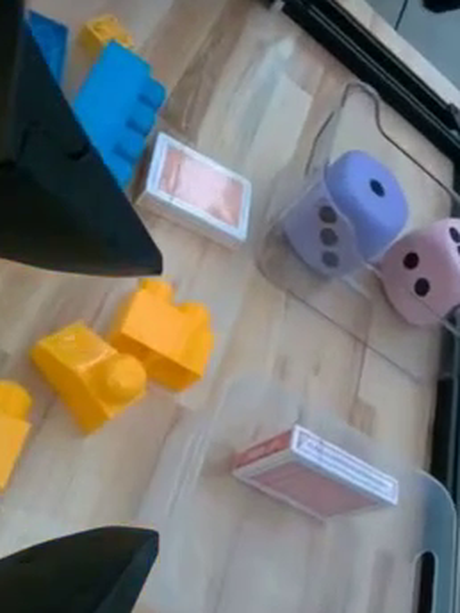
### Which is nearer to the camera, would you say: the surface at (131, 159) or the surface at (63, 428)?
The surface at (63, 428)

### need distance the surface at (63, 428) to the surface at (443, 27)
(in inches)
150.9 in

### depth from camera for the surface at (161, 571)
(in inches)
13.5 in

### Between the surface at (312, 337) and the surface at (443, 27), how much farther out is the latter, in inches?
118.2 in

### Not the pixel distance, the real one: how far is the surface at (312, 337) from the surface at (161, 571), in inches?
9.3 in

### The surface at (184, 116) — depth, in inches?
21.0 in

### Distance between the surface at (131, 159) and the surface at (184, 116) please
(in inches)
4.5 in

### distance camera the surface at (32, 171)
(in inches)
2.5 in

